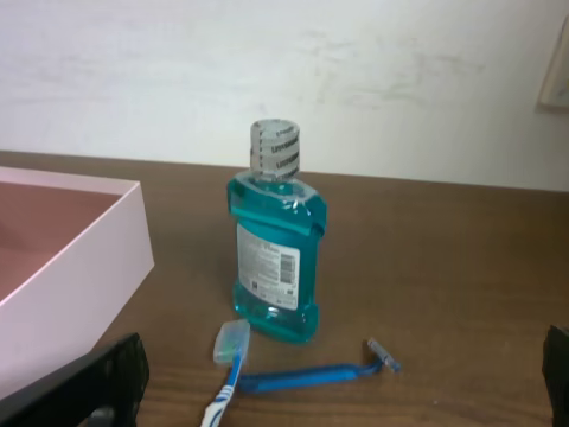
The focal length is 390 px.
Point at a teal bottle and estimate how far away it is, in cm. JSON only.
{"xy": [276, 239], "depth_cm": 26.4}
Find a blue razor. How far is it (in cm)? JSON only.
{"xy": [328, 374], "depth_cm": 28.5}
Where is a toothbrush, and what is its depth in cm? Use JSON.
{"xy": [231, 343], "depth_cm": 29.9}
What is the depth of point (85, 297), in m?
0.28
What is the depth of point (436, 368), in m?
0.31
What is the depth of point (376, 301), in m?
0.37
